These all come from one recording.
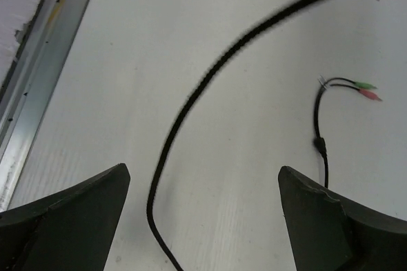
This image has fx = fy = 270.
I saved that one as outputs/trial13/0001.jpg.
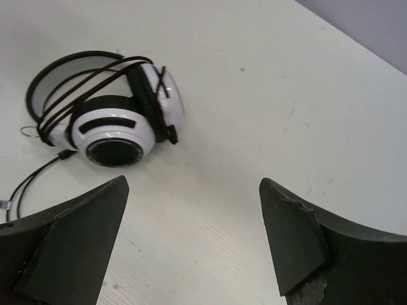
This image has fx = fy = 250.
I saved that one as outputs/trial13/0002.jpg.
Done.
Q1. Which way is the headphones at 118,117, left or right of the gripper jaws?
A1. left

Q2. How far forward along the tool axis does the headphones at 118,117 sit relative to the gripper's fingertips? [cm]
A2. approx. 12.5 cm

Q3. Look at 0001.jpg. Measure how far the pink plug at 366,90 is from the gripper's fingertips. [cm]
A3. approx. 38.3 cm

